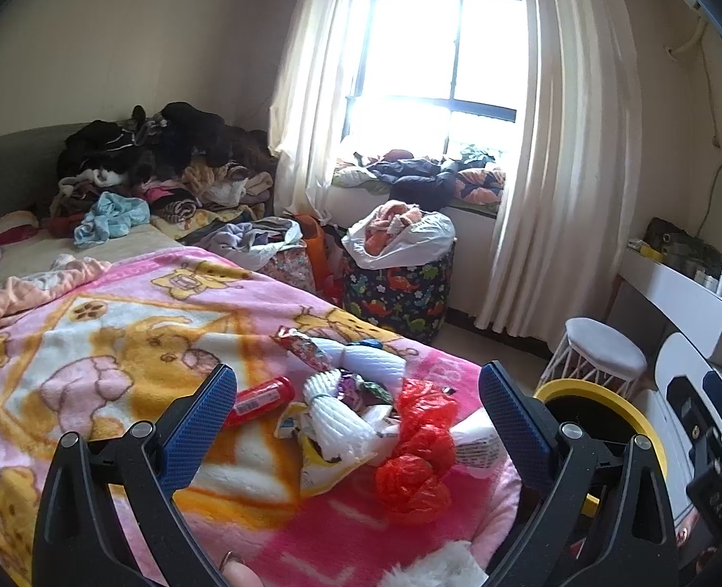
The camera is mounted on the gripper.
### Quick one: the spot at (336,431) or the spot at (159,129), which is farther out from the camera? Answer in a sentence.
From the camera's viewpoint, the farther of the spot at (159,129) and the spot at (336,431) is the spot at (159,129).

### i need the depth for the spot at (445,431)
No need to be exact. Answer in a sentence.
The distance from the camera to the spot at (445,431) is 9 in.

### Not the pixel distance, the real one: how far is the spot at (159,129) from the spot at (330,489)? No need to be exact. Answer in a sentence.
The vector from the spot at (159,129) to the spot at (330,489) has a length of 71 in.

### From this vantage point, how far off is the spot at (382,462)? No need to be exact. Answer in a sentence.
The spot at (382,462) appears at a camera distance of 9 in.

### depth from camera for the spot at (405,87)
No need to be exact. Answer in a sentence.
The camera sees the spot at (405,87) at a depth of 80 in.

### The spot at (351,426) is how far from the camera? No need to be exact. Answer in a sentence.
From the lens, the spot at (351,426) is about 9 in away.

